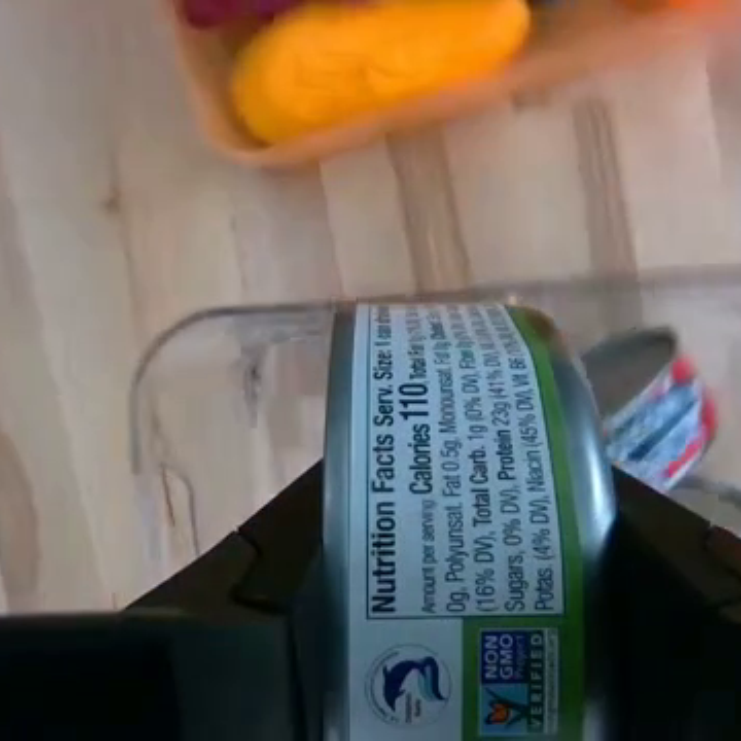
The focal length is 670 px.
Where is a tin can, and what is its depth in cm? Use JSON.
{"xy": [468, 472], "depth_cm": 7.5}
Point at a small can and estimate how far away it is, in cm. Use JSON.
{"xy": [655, 398], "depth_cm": 22.5}
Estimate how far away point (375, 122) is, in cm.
24.6
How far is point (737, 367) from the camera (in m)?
0.308
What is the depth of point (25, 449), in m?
0.301
